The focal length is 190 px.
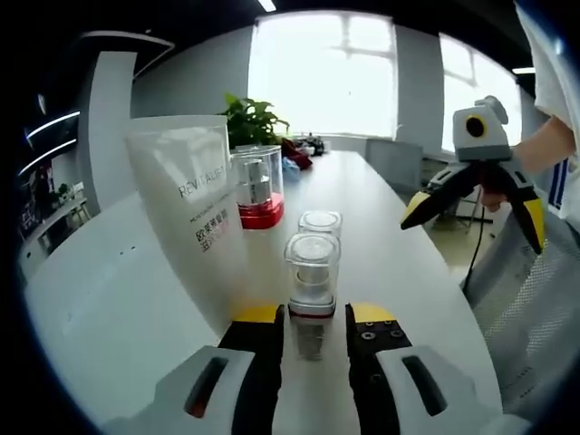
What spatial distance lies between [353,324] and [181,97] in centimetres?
301.1

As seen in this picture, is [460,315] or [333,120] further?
[333,120]

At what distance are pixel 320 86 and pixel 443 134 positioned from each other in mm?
1549

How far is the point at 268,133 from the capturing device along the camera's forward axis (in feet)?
2.568

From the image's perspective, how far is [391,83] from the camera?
1.603 meters

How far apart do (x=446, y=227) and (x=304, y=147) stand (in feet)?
6.721

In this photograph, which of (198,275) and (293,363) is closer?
(198,275)

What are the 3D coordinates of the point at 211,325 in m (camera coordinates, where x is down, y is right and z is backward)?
(0.052, -0.050, -0.078)

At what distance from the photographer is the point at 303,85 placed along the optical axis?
1759 mm

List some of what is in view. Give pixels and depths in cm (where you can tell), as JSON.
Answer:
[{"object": "potted plant", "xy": [251, 120], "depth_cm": 70.9}, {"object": "small clear jar", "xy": [313, 275]}, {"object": "white table", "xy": [408, 263], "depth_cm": 26.6}, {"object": "tall white pouch", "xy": [195, 204], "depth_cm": 5.8}]

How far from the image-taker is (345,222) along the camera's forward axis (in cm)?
38.7

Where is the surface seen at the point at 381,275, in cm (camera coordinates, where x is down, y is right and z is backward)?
(7.3, 10.2, -24.8)

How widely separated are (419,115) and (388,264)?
2.191 meters

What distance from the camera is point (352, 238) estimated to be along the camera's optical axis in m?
0.333

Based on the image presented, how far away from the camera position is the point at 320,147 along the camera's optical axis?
1.359m

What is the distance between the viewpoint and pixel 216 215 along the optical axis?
7.1 centimetres

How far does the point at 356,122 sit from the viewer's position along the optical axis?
191.6cm

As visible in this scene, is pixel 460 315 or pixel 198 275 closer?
pixel 198 275
